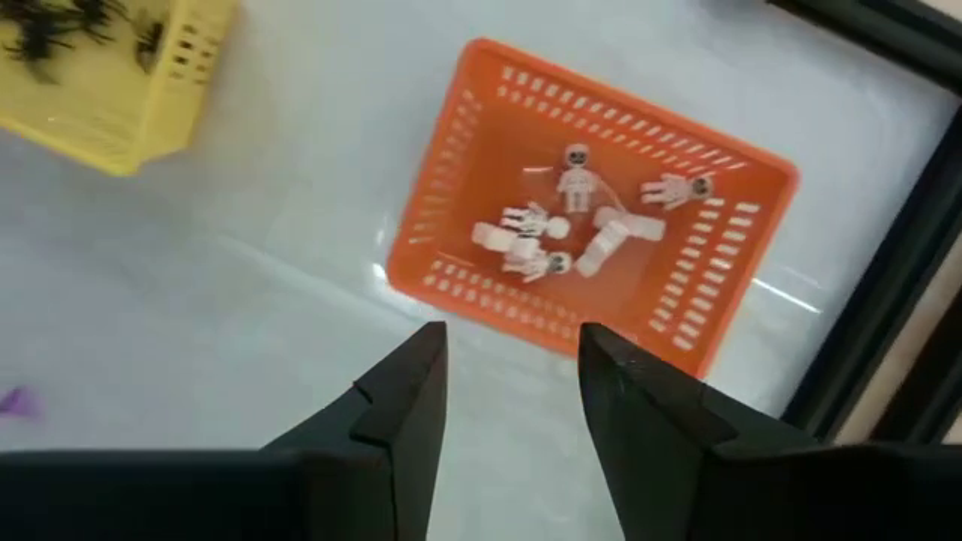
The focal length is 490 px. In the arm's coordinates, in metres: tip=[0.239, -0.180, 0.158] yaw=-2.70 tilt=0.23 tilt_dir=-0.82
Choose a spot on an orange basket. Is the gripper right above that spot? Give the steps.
Orange basket: pixel (526, 107)
Spot straight below the gripper: (520, 264)
Offset right in the picture ≈ 0.002 m
Offset up in the picture ≈ 0.080 m
Picture right, in the arm's axes = (cos(yaw), sin(yaw)) = (cos(-2.70), sin(-2.70)) = (-0.904, -0.427)
Picture up, in the arm's axes = (-sin(yaw), cos(yaw)) = (0.427, -0.904)
Move = offset right × picture right + offset up × picture up = 0.002 × (-0.904, -0.427) + 0.080 × (0.427, -0.904) = (0.032, -0.073) m
New position = tip + move = (0.239, -0.180) + (0.032, -0.073) = (0.271, -0.253) m
Length of the move = √(0.032² + (-0.073)²) = 0.080 m
Lined up (within 0.02 m)? 0.080 ≥ 0.02, so no
